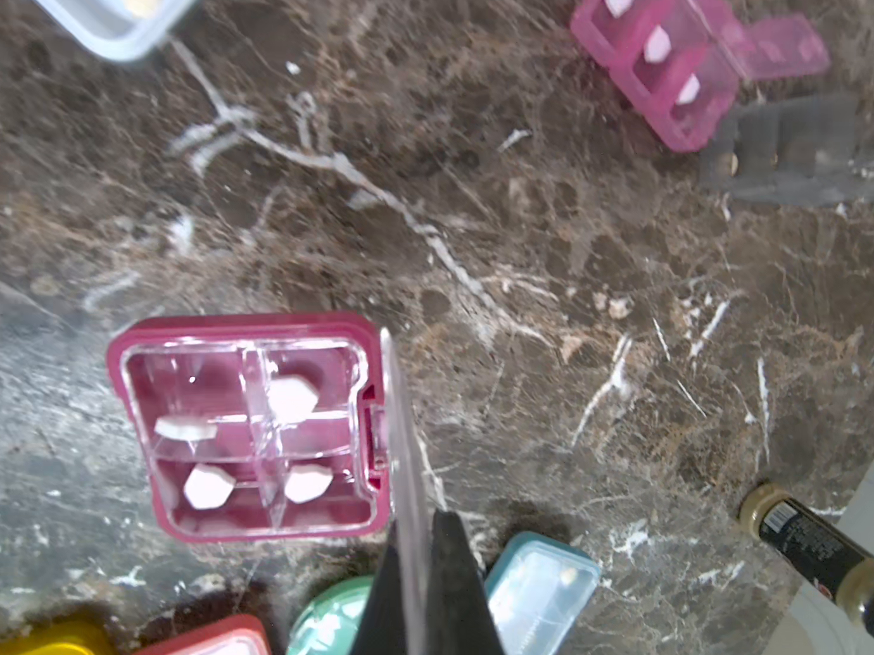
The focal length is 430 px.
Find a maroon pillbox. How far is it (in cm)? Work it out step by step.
Pixel: (247, 425)
Edges: (136, 433), (384, 421)
Span in pixels = √((384 - 136)² + (433 - 421)²) = 248 px
Physical span ≈ 6.5 cm
Distance from the camera = focal length · physical span / span in pixels = 430 · 6.5 / 248 = 11.3 cm
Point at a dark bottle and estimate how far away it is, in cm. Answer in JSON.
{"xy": [847, 576], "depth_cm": 25.3}
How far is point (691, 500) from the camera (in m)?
0.30
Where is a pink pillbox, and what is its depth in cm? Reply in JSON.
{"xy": [657, 50], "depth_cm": 19.2}
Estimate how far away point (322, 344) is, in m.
0.10
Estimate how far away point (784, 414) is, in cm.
30.5
